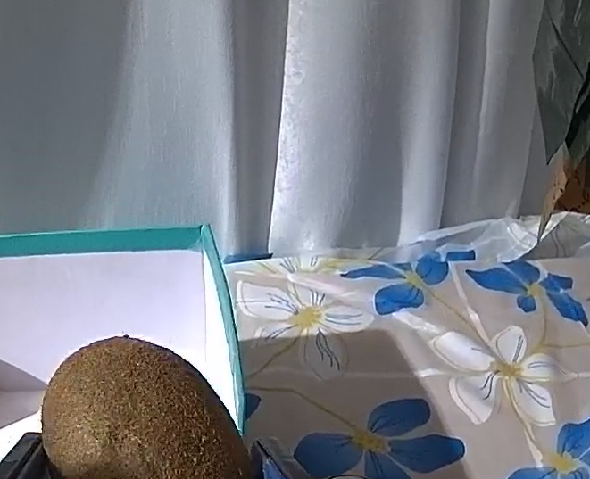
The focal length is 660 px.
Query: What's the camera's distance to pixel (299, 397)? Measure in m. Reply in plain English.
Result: The estimated depth of pixel (299, 397) from the camera is 0.40 meters.
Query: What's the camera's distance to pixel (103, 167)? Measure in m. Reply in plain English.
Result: The estimated depth of pixel (103, 167) from the camera is 0.51 meters.
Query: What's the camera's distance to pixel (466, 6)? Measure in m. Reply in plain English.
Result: The estimated depth of pixel (466, 6) from the camera is 0.51 meters.
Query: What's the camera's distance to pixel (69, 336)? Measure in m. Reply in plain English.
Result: The estimated depth of pixel (69, 336) from the camera is 0.38 meters.
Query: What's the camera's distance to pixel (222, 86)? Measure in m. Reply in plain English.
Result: The estimated depth of pixel (222, 86) from the camera is 0.50 meters.
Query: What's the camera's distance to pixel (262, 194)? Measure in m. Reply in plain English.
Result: The estimated depth of pixel (262, 194) from the camera is 0.56 meters.
